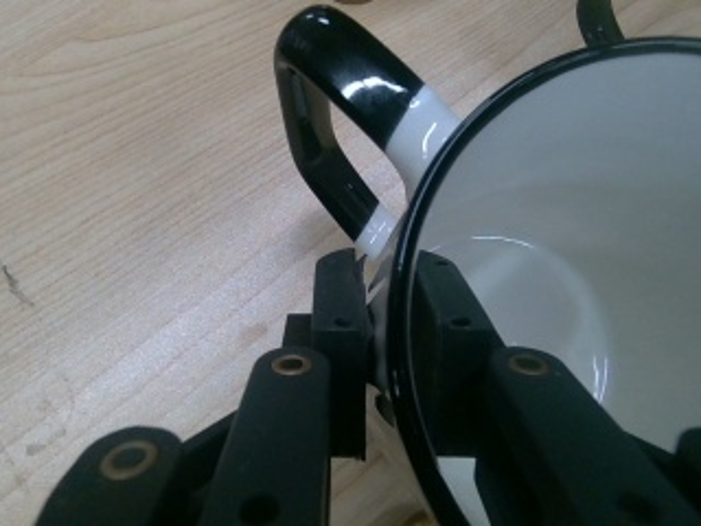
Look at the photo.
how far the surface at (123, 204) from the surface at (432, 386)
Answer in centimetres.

The actual distance between the surface at (123, 204) and the surface at (432, 386) is close to 12.5 centimeters.

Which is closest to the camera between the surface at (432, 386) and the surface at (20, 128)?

Of the surface at (432, 386) and the surface at (20, 128), the camera is closer to the surface at (432, 386).

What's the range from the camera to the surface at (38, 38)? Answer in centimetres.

The image puts the surface at (38, 38) at a depth of 16.4 centimeters.

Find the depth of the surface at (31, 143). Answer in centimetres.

The surface at (31, 143) appears at a camera distance of 15.7 centimeters.

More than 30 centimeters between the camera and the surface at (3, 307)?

No.

